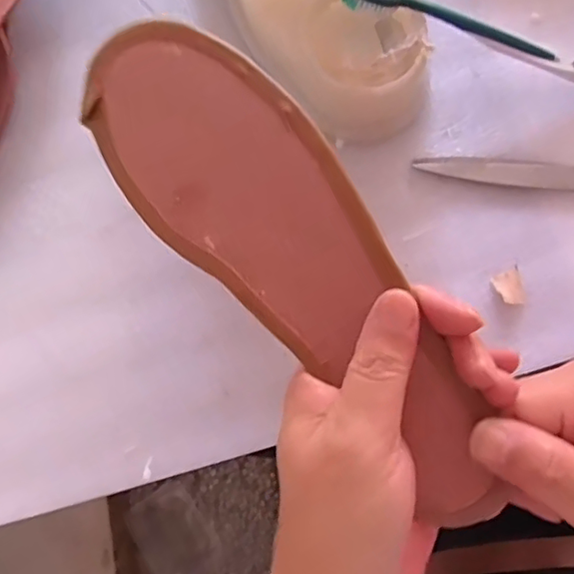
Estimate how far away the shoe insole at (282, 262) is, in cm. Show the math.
Opposite edges: (92, 59), (503, 500)
Real span ≈ 24.8 cm
Apparent span = √((503 - 92)² + (500 - 59)²) = 603 px
Focal length ≈ 570 px
Depth = focal length × real span / apparent span = 570 × 24.8 / 603 = 23.4 cm
